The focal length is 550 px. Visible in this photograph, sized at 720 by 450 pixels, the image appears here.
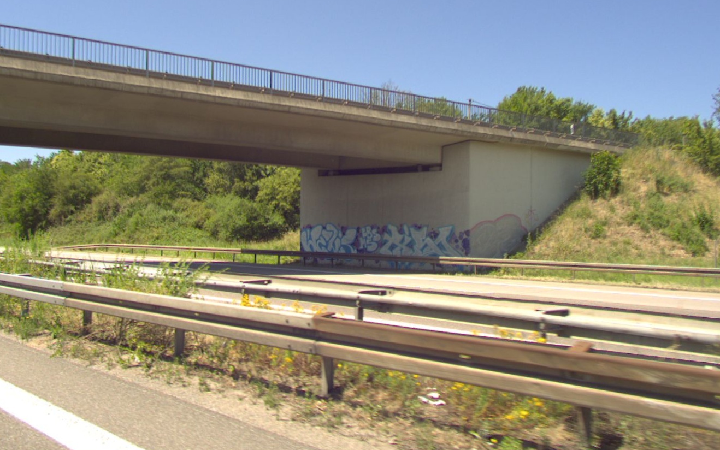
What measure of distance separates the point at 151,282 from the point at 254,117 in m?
13.4

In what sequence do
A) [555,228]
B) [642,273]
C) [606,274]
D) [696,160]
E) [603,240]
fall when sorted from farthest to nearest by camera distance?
[696,160]
[555,228]
[603,240]
[606,274]
[642,273]

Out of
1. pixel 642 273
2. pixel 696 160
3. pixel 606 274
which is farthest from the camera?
pixel 696 160

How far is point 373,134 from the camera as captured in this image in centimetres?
2542

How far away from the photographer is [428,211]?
95.5 ft

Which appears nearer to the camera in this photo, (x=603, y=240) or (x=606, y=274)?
(x=606, y=274)

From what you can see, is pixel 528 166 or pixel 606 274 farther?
pixel 528 166

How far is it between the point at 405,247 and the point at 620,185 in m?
11.4

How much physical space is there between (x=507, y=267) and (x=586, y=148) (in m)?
11.7

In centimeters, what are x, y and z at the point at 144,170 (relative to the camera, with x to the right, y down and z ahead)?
(-2180, -539, 5298)

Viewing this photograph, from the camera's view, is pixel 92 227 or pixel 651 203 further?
pixel 92 227

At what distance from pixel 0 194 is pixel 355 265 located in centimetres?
6695

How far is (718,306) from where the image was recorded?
14.1 metres

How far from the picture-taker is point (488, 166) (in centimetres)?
2850

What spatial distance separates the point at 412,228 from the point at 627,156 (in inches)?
527

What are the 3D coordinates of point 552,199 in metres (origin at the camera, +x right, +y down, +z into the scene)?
(10.40, -1.37, 31.23)

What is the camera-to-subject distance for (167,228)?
47.6 meters

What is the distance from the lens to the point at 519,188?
29821mm

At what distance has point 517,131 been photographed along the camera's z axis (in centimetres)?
2888

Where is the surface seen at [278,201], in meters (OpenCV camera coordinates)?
(-7.53, -2.07, 49.87)

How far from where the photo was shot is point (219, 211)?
4764 centimetres

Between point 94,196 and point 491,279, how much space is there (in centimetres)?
4888

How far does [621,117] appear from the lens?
193 feet
